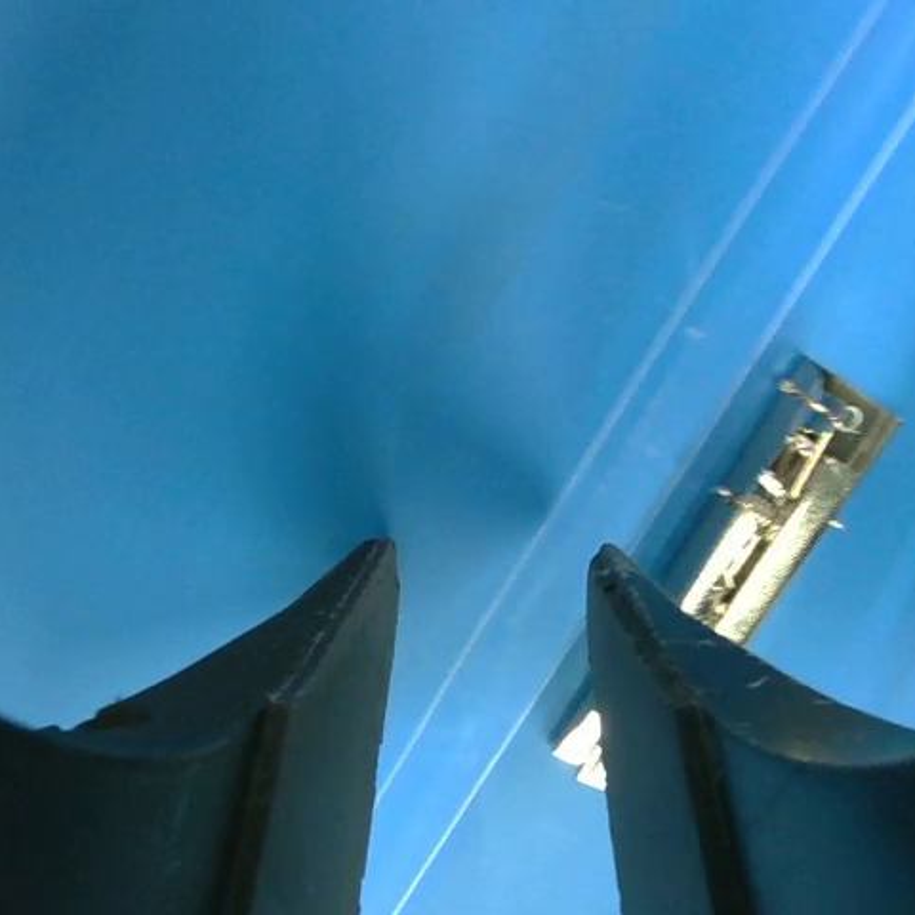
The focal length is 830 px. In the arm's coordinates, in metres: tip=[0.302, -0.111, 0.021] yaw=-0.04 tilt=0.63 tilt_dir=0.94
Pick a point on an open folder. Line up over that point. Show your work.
Open folder: pixel (44, 286)
Going straight down, the gripper lands at: (471, 549)
Gap right in the picture: about -0.063 m
Gap up in the picture: about 0.053 m
Picture right, in the arm's axes = (cos(yaw), sin(yaw)) = (cos(-0.04), sin(-0.04)) = (0.999, -0.040)
Picture up, in the arm's axes = (-sin(yaw), cos(yaw)) = (0.040, 0.999)
Move = gap right * picture right + gap up * picture up = -0.063 * (0.999, -0.040) + 0.053 * (0.040, 0.999) = (-0.061, 0.055) m
Goal = tip + move = (0.302, -0.111) + (-0.061, 0.055) = (0.241, -0.056) m
Length of the move = sqrt((-0.061)^2 + 0.055^2) = 0.082 m
Lined up before moving (within 0.02 m)? 0.082 >= 0.02, so no
